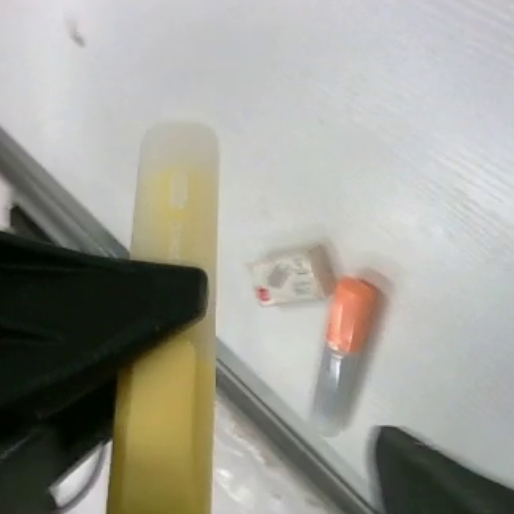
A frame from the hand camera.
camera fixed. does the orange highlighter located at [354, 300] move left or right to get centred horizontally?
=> Left.
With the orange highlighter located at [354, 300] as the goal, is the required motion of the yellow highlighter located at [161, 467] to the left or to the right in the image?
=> Right.
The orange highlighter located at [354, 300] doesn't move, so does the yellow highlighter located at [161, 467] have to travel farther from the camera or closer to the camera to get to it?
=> Farther.
